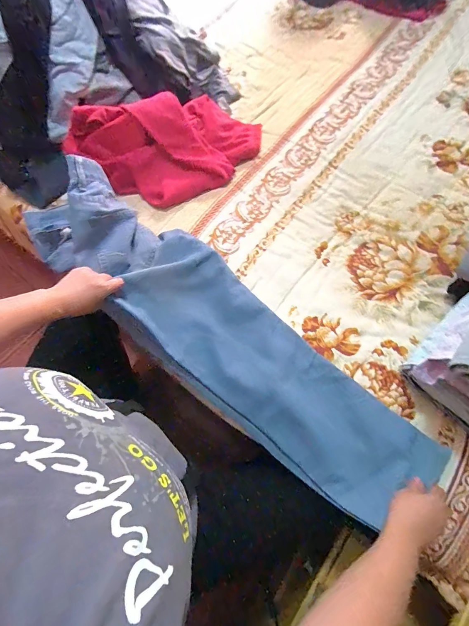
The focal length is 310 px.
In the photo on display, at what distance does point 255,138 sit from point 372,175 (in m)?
0.302

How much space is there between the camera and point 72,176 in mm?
559

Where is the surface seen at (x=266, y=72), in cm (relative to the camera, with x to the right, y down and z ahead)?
(9.4, -70.2, 92.0)

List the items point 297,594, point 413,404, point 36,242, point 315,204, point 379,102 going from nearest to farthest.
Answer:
1. point 297,594
2. point 413,404
3. point 36,242
4. point 315,204
5. point 379,102

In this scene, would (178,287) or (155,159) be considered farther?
(155,159)

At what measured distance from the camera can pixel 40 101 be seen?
697 mm

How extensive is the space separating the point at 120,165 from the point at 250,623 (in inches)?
33.56

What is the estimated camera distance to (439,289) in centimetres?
65.3

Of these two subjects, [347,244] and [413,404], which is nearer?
[413,404]

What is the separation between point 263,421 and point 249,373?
0.087 metres

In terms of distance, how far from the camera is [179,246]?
62.1cm

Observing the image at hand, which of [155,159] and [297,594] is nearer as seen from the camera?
[297,594]

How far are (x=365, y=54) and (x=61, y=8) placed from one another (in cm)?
81.1

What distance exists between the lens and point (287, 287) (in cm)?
66.0

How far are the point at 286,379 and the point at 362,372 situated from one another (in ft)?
0.472

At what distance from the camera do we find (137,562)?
0.225 metres

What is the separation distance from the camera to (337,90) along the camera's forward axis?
87.2cm

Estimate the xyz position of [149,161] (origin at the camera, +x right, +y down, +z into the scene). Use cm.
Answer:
(-19.7, -35.0, 72.6)

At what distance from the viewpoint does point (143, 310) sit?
1.922 ft

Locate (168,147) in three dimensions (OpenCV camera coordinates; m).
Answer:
(-0.151, -0.380, 0.723)

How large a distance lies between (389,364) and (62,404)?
53.8cm

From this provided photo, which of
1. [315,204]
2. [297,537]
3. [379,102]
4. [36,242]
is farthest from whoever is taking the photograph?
[379,102]

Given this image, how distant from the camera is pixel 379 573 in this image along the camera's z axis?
0.352 meters
